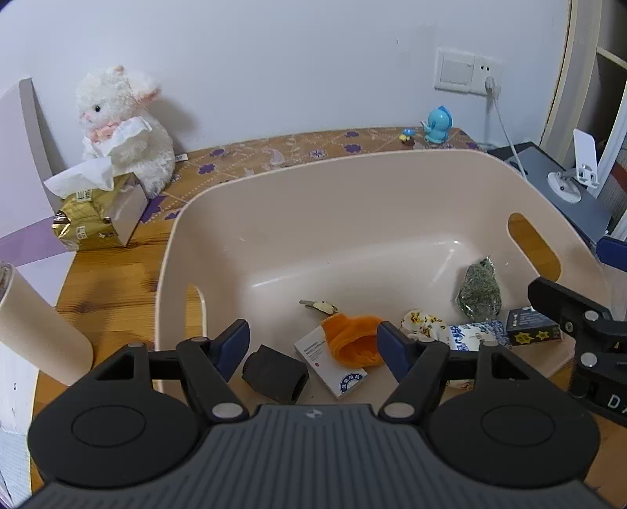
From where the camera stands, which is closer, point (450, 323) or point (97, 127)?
point (450, 323)

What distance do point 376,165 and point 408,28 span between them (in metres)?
0.378

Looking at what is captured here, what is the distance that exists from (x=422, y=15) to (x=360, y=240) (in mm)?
446

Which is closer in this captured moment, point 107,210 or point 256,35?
point 107,210

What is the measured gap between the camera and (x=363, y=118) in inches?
20.57

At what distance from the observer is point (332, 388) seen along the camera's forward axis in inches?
8.19

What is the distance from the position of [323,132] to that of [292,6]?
0.829 feet

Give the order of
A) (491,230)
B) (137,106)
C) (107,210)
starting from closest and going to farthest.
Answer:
(491,230)
(107,210)
(137,106)

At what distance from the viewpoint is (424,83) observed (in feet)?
1.553

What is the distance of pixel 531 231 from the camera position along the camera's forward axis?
1.095 ft

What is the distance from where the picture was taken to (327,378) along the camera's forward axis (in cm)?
21.4

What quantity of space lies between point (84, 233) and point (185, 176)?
0.655 ft

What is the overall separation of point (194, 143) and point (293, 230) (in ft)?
1.211

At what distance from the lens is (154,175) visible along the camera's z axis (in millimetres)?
399

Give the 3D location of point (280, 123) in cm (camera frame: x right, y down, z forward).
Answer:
(-6.3, -24.7, 50.7)

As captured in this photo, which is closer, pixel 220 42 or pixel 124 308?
pixel 124 308

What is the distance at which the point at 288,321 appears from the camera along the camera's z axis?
266 millimetres

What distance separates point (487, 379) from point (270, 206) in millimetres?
209

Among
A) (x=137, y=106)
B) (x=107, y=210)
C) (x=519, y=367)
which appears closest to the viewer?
(x=519, y=367)

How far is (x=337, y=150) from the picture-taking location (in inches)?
18.60

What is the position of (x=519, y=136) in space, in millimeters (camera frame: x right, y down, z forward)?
(543, -314, 583)

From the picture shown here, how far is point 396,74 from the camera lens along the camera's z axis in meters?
0.456

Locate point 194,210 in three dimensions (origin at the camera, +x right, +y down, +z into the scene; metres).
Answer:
(-0.090, -0.034, 0.207)
